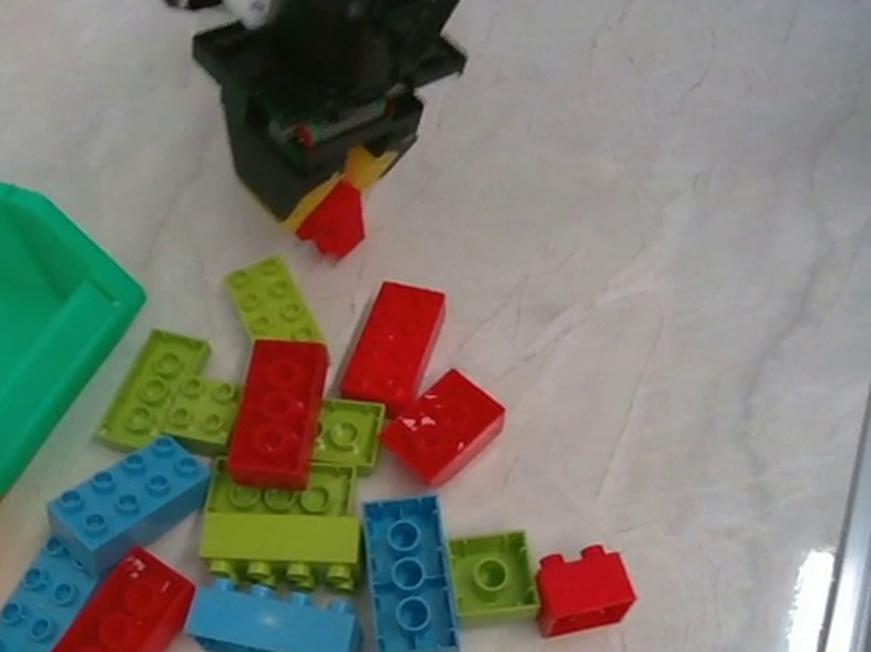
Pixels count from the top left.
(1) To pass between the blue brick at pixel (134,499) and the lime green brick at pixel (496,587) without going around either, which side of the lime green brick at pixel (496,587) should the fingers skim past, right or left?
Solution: left
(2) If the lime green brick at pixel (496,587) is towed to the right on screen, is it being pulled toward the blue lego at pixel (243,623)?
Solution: no
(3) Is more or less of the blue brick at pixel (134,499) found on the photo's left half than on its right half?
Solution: more
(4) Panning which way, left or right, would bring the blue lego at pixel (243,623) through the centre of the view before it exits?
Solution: left
